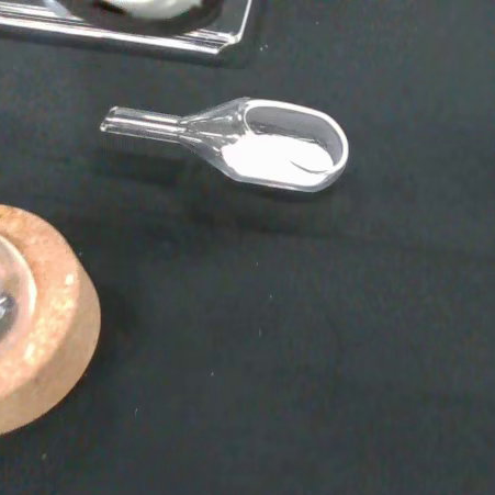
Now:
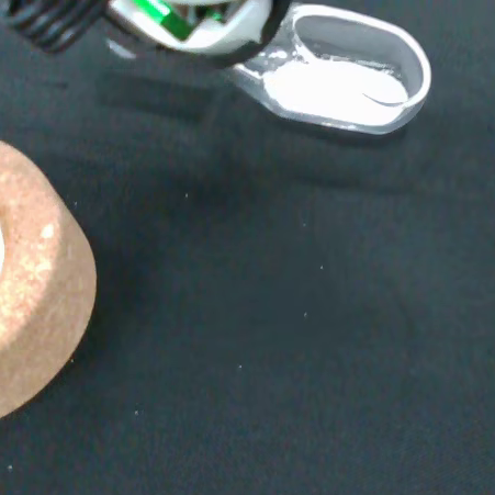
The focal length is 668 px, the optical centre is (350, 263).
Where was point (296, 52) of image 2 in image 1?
[247, 131]
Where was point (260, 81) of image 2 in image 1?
[219, 153]
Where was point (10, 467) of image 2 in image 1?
[44, 455]
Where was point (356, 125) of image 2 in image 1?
[294, 186]
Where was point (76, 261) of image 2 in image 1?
[88, 300]
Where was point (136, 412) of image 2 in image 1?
[136, 410]
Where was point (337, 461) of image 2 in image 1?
[285, 437]
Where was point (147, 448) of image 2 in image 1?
[146, 434]
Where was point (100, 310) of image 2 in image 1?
[104, 335]
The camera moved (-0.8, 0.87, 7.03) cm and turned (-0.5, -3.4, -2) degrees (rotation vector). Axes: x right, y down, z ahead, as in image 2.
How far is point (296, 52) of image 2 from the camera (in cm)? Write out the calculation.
In image 1: (247, 131)
Lens distortion: small
Corrected for the turn = (247, 131) rotated by (0.5, 3.4, 2) degrees = (292, 123)
Parallax in y = 123 - 52 = 71 px
Pixels from centre = 123 - 263 = -140 px
Depth = (focal length * move down - pixels from centre * move ahead) / parallax = (668 * 0.87 - (-140) * 7.03) / 71 = (581.16 - (-984.2)) / 71 = 1565.36 / 71 = 22.0 cm
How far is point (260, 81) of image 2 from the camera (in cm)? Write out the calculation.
In image 1: (219, 153)
Lens distortion: small
Corrected for the turn = (219, 153) rotated by (0.5, 3.4, 2) degrees = (264, 144)
Parallax in y = 144 - 81 = 63 px
Pixels from centre = 144 - 263 = -119 px
Depth = (focal length * move down - pixels from centre * move ahead) / parallax = (668 * 0.87 - (-119) * 7.03) / 63 = (581.16 - (-836.57)) / 63 = 1417.73 / 63 = 22.5 cm
